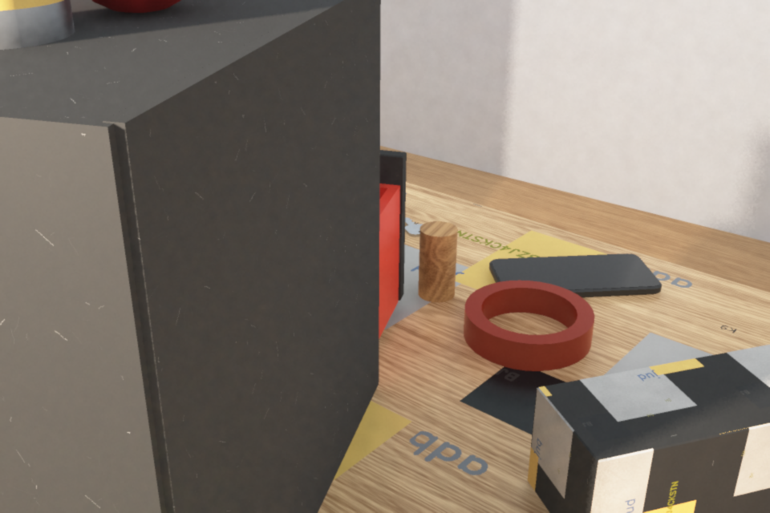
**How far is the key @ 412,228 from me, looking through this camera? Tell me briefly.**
It's 88.5cm away.

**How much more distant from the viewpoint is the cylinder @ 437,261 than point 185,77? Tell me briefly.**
Around 42.8cm, I think.

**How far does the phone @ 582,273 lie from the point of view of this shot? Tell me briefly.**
About 78.5cm.

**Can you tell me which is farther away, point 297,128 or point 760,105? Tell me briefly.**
Farther: point 760,105

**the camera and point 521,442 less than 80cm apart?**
yep

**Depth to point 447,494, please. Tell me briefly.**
Roughly 53.3cm from the viewpoint.

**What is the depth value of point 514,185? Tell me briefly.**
Depth: 360.1cm.

